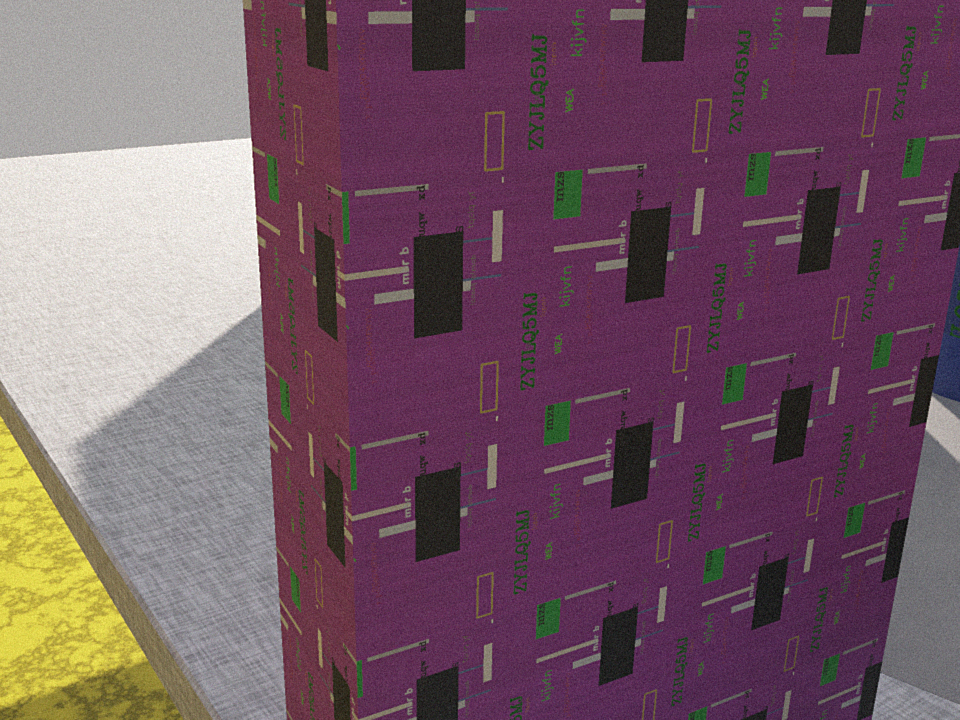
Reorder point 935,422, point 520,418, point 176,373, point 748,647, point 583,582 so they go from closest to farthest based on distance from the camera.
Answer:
point 520,418 → point 583,582 → point 748,647 → point 935,422 → point 176,373

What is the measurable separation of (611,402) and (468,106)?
0.284ft

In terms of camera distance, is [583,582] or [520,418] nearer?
[520,418]

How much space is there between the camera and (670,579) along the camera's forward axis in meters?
0.300

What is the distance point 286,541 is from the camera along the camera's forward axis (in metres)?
0.293

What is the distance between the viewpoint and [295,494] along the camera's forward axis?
277 mm

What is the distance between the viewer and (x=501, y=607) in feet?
0.892

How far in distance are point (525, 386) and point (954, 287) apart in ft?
1.570

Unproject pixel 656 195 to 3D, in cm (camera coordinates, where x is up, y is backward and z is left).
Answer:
(3.9, -25.3, -4.2)

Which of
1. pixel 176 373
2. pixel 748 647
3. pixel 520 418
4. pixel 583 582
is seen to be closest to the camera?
pixel 520 418

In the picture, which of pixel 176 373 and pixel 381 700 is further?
pixel 176 373

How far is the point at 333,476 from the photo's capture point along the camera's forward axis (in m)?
0.247

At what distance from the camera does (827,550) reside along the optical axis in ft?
1.089

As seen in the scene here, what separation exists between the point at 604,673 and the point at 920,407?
13.1 centimetres

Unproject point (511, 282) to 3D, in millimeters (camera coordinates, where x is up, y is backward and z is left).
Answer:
(18, -241, -7)

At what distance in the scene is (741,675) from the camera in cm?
33.1

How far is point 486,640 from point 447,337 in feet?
0.283

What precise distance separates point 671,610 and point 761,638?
0.144 feet

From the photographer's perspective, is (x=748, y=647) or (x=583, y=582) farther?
(x=748, y=647)

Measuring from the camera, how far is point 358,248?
0.719 feet

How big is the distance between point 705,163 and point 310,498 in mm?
128

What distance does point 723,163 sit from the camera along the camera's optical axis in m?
0.260

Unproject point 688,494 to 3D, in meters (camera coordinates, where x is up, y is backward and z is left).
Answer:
(-0.037, -0.292, -0.058)
